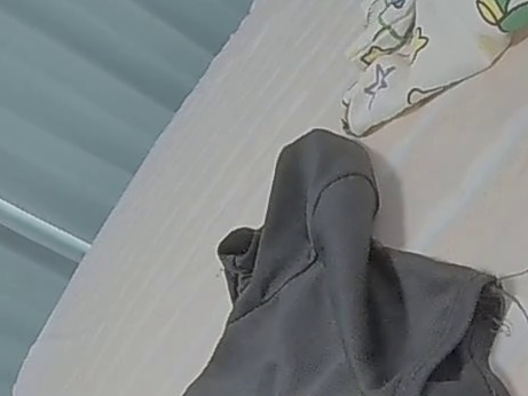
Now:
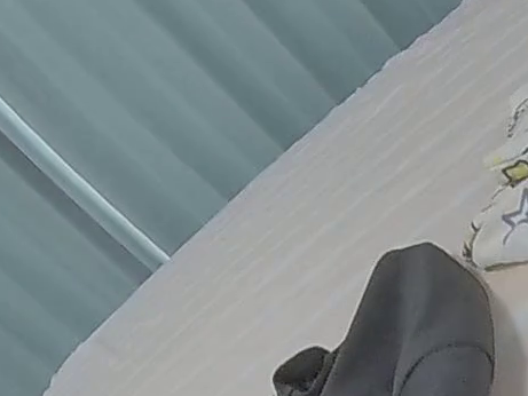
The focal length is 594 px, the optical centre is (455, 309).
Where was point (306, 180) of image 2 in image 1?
[205, 127]
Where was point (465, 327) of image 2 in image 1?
[350, 166]
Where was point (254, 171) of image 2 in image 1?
[153, 140]
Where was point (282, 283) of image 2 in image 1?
[207, 211]
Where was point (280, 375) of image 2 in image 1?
[222, 250]
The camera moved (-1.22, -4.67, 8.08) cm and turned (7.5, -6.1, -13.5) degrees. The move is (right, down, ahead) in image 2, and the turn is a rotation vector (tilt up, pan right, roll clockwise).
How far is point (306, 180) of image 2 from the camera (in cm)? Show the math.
In image 1: (205, 127)
Lens distortion: too large to triangulate
Estimated depth ≈ 76.8 cm
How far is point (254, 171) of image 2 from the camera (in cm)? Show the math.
In image 1: (153, 140)
Lens distortion: too large to triangulate
Estimated depth ≈ 147.1 cm
